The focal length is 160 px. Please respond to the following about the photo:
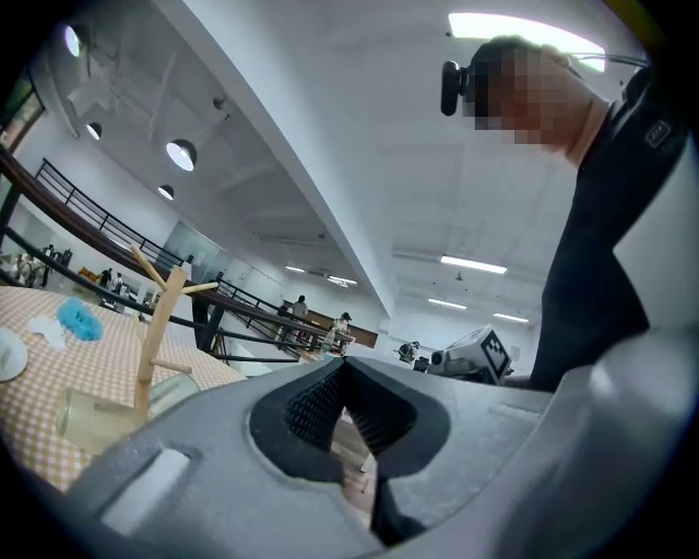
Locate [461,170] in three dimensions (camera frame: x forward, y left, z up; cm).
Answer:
(190.2, -174.2, 158.7)

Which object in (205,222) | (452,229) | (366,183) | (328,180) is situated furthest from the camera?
(205,222)

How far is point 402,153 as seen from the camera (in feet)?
6.75

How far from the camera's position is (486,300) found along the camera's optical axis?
15.465ft

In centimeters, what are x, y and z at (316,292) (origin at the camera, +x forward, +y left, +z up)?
(670.9, 115.8, -61.3)

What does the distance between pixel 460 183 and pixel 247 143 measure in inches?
162.00

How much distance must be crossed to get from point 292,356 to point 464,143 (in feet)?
16.36

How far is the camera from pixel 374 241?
297.1 centimetres

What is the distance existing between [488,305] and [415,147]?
5.93 meters

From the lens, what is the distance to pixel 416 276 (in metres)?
5.05

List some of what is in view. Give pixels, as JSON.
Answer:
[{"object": "tree", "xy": [152, 326]}, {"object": "cup", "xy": [176, 392]}]

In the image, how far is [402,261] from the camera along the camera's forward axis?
14.876ft

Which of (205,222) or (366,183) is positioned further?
(205,222)

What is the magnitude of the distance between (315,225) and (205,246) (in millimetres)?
4481

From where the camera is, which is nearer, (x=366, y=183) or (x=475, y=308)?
(x=366, y=183)

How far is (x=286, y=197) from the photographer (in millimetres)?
3886

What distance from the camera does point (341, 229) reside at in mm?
1913

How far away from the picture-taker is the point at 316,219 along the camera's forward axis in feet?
14.50
